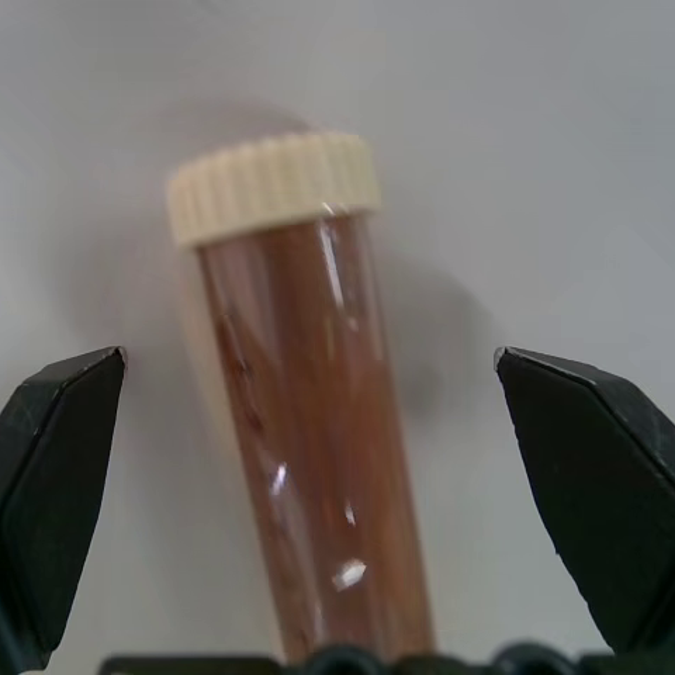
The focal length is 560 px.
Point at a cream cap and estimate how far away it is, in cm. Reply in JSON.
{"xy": [279, 182], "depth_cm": 8.4}
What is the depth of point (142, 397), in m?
0.107
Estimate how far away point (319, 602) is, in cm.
9.3
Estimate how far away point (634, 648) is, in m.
0.067
